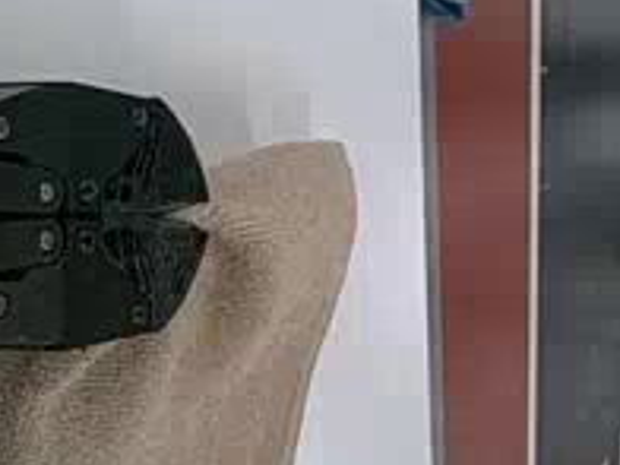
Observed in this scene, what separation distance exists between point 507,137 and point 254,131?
2.586 m

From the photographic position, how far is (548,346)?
11.076 feet

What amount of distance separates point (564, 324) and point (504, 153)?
128.5 cm

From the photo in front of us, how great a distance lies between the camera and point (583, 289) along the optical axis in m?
3.759

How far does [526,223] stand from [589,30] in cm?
126.6

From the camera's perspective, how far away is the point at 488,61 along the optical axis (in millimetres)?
2528

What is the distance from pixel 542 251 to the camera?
316.5 centimetres

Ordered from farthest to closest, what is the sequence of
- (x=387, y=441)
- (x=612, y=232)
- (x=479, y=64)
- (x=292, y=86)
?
(x=612, y=232), (x=479, y=64), (x=387, y=441), (x=292, y=86)

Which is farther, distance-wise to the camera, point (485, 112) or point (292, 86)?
point (485, 112)

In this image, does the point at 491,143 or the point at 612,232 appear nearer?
the point at 491,143

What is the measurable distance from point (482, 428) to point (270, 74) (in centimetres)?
273.8

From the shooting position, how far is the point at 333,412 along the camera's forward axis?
39.9 centimetres

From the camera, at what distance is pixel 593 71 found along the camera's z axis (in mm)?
3569

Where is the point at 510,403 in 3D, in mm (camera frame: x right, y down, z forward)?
(916, 784, 3042)

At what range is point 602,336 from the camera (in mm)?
4187

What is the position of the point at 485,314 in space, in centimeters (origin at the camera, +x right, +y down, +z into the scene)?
(72.0, 33.9, 274.6)

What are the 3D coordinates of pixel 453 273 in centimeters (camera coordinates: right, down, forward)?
(53.2, 15.2, 248.6)

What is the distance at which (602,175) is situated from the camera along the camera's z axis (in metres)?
3.891

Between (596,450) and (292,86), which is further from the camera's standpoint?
(596,450)

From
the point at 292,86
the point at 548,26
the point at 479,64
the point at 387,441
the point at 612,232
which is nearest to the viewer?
the point at 292,86

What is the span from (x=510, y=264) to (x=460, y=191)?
626 mm

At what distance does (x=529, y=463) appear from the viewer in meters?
3.298

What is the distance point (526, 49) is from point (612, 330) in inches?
94.88
